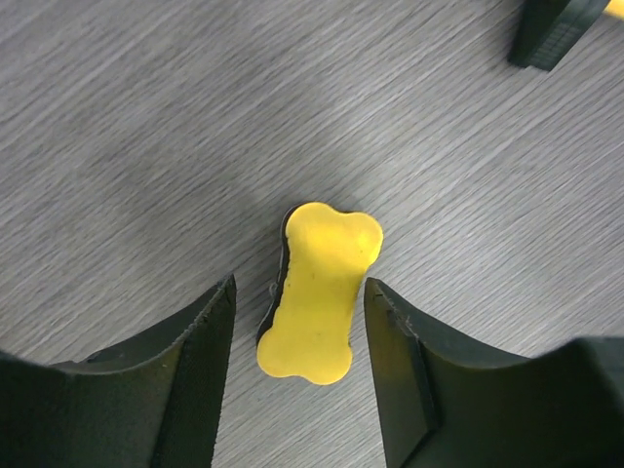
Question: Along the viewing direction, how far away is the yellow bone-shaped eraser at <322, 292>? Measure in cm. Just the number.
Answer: 14.8

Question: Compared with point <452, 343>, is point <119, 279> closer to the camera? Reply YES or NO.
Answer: NO

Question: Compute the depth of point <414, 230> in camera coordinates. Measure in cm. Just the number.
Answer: 16.8

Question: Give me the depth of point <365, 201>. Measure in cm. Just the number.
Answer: 16.3

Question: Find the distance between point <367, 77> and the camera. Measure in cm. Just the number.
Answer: 15.4

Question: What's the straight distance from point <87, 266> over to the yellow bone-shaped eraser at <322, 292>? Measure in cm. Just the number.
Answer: 9.7

